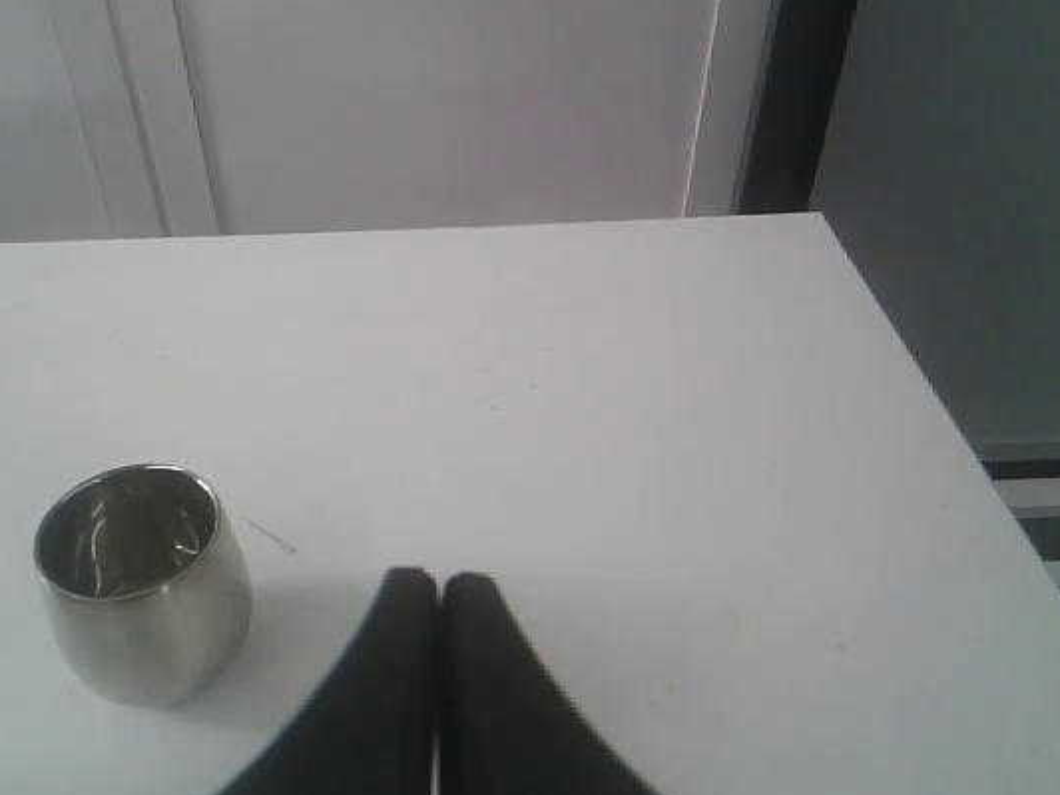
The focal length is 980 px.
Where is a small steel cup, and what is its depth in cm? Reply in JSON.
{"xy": [138, 558], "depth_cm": 40.9}
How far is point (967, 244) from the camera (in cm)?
107.2
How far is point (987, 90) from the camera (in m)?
0.958
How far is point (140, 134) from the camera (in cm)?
113.6
